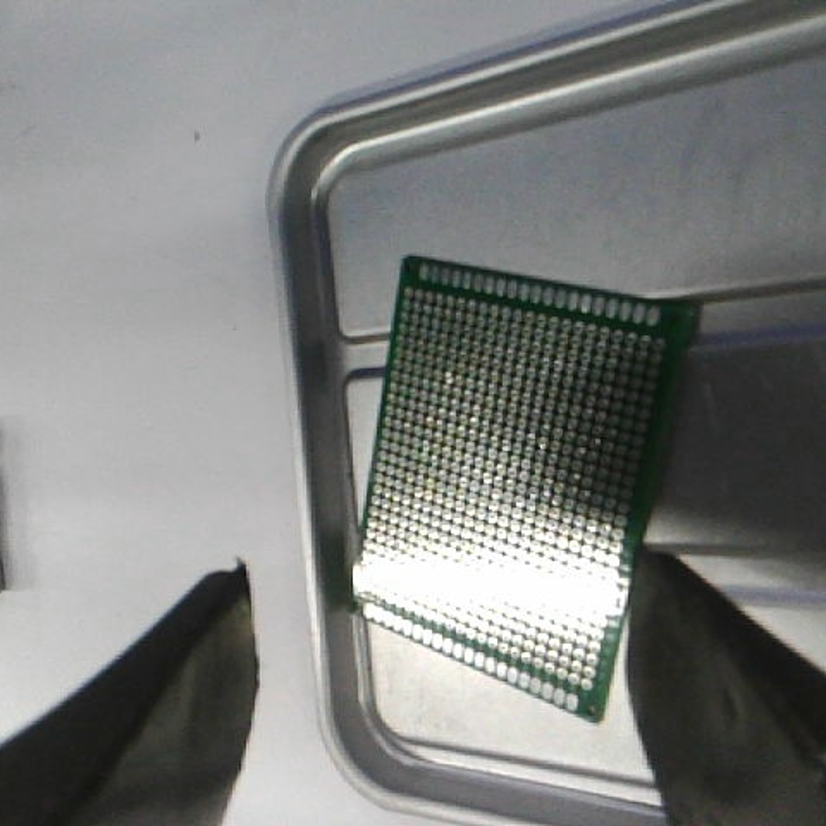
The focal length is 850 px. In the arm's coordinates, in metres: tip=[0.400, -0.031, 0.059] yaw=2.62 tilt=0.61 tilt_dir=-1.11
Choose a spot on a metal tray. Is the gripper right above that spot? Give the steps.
Metal tray: at (766, 162)
Spot straight below the gripper: (578, 551)
Error right in the picture ≈ 0.034 m
Error up in the picture ≈ 0.068 m
Picture right, in the arm's axes = (cos(yaw), sin(yaw)) = (cos(2.62), sin(2.62)) = (-0.867, 0.498)
Picture up, in the arm's axes = (-sin(yaw), cos(yaw)) = (-0.498, -0.867)
Move = error right × picture right + error up × picture up = 0.034 × (-0.867, 0.498) + 0.068 × (-0.498, -0.867) = (-0.063, -0.042) m
Goal = tip + move = (0.400, -0.031) + (-0.063, -0.042) = (0.337, -0.073) m
Distance to move = √((-0.063)² + (-0.042)²) = 0.076 m
Lined up (within 0.02 m)? 0.076 ≥ 0.02, so no
